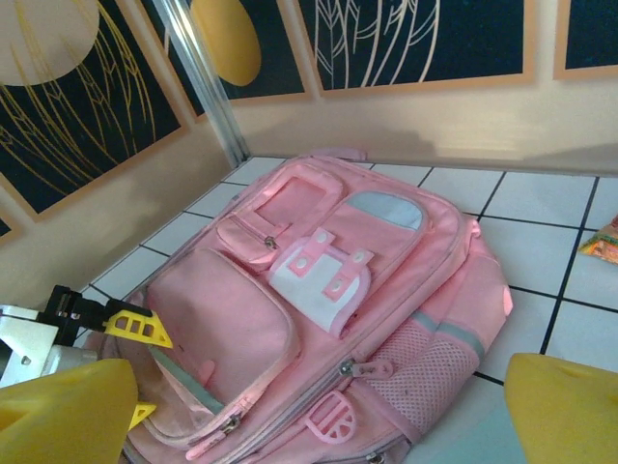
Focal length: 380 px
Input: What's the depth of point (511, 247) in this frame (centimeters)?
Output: 39.4 cm
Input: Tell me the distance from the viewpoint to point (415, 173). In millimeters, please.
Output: 563 mm
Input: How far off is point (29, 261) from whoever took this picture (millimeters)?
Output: 614 mm
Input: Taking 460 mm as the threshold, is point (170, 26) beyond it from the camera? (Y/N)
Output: Y
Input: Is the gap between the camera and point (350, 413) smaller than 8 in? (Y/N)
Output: N
